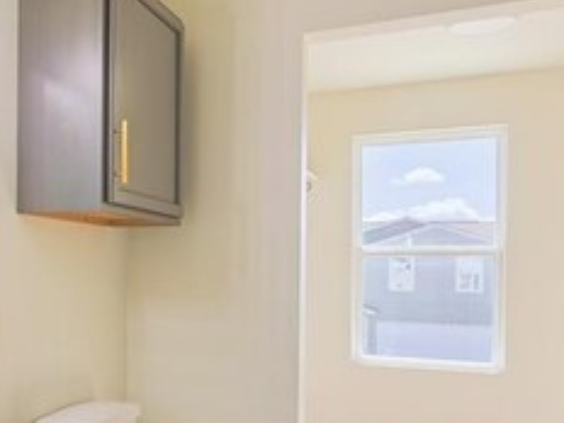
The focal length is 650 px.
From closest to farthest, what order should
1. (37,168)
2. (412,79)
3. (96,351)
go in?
(37,168)
(96,351)
(412,79)

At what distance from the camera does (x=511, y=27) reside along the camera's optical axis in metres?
3.83

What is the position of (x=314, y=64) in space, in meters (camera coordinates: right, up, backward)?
(0.14, 0.89, -4.28)

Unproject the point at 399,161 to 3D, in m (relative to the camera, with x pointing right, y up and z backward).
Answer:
(0.74, 0.32, -4.86)

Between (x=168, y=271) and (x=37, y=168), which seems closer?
(x=37, y=168)

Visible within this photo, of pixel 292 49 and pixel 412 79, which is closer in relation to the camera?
pixel 292 49

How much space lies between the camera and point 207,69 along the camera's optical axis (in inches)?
111

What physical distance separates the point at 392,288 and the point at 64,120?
127 inches

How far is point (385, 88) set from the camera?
15.9ft

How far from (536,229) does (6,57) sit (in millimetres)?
3579

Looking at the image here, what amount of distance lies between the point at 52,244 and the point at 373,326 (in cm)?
302

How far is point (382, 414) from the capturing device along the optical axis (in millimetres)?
4660

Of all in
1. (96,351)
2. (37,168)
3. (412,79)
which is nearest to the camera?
(37,168)

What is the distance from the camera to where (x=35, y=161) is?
6.70ft

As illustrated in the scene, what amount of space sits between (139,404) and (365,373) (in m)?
2.36

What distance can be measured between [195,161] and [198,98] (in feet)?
0.88

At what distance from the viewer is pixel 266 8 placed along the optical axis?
2.79 meters

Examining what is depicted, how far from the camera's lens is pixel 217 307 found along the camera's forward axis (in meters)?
2.71

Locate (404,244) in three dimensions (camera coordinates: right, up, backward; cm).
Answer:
(78, -25, -481)

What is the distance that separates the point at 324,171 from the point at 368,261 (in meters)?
0.71

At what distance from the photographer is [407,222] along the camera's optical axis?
482cm

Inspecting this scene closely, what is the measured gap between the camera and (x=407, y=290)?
4788mm
